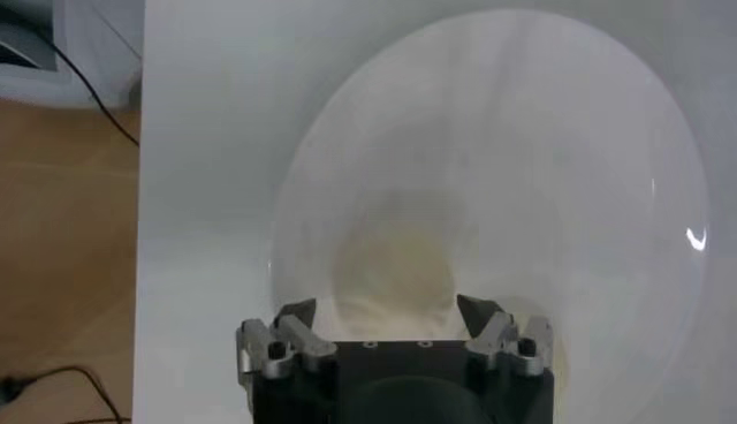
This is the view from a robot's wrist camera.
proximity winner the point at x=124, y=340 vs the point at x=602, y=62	the point at x=602, y=62
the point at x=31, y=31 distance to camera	26.6 in
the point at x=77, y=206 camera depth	35.0 in
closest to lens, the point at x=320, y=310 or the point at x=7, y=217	the point at x=320, y=310
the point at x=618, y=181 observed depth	10.7 in
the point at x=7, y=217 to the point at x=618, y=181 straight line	46.2 in
